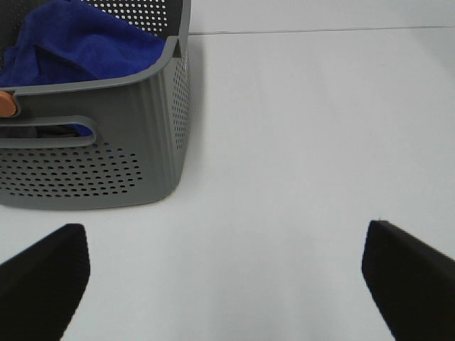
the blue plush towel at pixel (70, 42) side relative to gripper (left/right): left
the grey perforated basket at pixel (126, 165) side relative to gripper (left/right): left
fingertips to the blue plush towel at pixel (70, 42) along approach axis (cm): 40
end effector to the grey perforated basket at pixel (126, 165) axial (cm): 22
